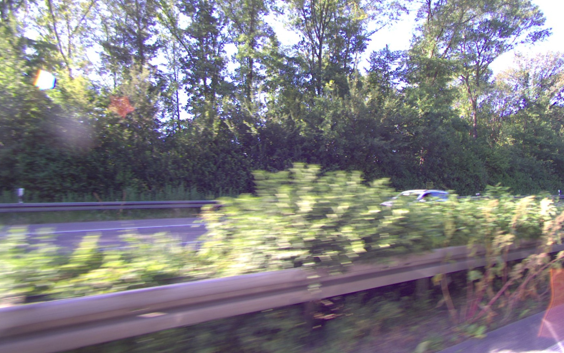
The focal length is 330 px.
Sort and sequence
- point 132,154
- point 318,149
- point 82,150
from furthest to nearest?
point 318,149 → point 132,154 → point 82,150

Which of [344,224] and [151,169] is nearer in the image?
[344,224]

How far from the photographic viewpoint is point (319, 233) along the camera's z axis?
2.81 m

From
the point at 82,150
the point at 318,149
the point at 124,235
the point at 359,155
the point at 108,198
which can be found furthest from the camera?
the point at 359,155

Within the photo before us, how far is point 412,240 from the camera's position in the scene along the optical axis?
10.6ft

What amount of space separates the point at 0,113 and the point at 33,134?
6.00 ft

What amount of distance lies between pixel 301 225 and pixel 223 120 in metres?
19.0

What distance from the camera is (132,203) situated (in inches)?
591

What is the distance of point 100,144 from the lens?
16.8 m

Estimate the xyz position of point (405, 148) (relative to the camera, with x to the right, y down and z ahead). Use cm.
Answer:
(1076, -233, 2847)

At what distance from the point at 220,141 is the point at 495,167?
101 feet

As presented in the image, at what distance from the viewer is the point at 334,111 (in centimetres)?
2259

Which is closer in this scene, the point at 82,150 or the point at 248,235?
the point at 248,235

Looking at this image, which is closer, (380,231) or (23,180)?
(380,231)

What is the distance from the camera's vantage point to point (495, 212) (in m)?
4.29

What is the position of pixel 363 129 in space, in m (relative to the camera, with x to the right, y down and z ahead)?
(6.09, -3.34, 24.47)

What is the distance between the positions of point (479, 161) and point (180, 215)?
30713mm

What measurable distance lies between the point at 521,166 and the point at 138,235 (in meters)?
43.1

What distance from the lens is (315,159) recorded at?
22.2 metres

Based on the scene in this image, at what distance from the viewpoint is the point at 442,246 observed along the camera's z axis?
3.70m

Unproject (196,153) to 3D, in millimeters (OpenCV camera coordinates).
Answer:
(-4825, -1243, 18836)

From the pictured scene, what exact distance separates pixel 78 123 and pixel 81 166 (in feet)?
7.02

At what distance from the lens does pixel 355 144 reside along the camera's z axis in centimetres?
2332
